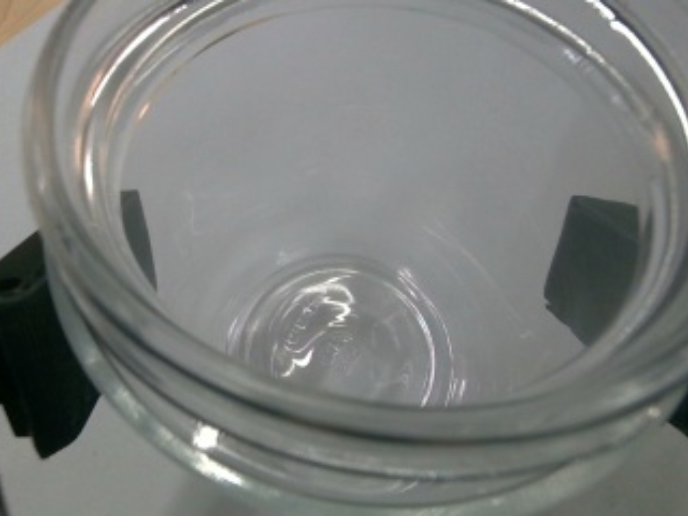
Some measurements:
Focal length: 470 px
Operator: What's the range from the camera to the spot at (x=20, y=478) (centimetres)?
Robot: The camera is 13.8 cm from the spot at (x=20, y=478).
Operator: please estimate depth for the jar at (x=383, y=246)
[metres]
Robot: Around 0.181 m.
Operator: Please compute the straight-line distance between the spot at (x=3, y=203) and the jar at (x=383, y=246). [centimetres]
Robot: Straight line: 15.8 cm.
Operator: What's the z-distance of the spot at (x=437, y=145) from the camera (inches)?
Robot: The depth is 7.9 in.
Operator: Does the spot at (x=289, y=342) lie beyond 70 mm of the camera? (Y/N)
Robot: Y.
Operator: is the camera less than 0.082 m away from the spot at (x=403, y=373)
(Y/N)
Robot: N.
